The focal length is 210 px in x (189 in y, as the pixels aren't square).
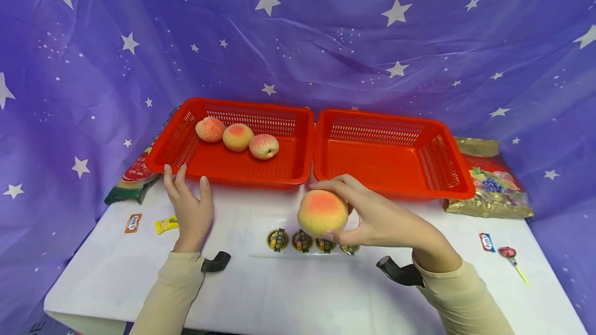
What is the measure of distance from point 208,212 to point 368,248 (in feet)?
1.13

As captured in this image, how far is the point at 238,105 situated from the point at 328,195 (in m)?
0.42

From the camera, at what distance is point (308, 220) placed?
0.29m

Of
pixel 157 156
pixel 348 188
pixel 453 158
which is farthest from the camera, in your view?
pixel 453 158

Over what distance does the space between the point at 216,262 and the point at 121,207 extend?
0.28m

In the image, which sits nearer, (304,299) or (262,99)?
(304,299)

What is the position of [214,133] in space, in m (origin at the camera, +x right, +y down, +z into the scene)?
(-0.220, -0.101, 0.566)

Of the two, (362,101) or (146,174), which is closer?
(146,174)

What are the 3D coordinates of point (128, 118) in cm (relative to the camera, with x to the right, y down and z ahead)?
(-39.9, -13.0, 50.2)

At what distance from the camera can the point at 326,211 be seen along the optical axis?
0.923 ft

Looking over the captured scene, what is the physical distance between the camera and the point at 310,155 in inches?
19.00

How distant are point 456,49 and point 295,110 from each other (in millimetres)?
376

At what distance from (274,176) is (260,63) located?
1.022 feet

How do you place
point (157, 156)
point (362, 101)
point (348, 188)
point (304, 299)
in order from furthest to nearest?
point (362, 101) → point (157, 156) → point (304, 299) → point (348, 188)

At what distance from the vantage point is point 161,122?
610 millimetres

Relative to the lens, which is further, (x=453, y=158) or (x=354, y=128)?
(x=354, y=128)

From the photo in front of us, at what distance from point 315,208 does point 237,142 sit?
0.35 metres

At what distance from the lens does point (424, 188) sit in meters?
0.56

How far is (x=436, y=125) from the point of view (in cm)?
56.0

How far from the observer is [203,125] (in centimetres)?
55.7

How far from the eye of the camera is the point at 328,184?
29.8cm

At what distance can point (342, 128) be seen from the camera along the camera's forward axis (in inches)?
24.74

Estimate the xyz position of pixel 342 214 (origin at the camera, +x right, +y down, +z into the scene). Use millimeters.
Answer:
(61, 70, 286)
